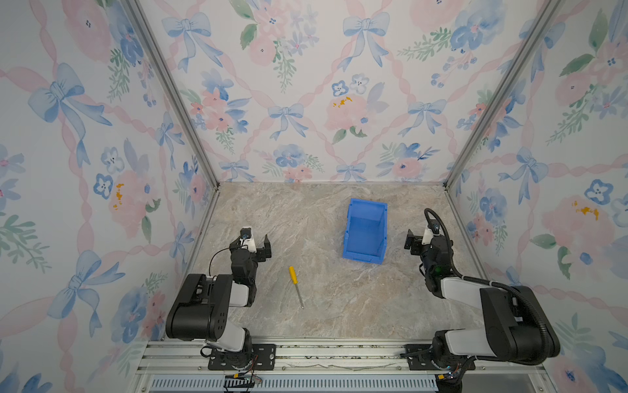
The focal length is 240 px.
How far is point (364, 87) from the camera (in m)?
0.902
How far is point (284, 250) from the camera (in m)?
0.995
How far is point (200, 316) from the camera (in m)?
0.446
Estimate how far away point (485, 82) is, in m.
0.880
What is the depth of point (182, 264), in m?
0.981
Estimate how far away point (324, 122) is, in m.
1.010
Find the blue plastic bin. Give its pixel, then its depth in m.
(367, 225), 1.064 m
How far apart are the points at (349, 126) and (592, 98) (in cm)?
69.5
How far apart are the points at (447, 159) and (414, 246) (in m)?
0.546
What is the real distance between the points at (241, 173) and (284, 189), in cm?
23.1
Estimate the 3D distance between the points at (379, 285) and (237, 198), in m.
0.748
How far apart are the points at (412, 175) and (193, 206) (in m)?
1.046
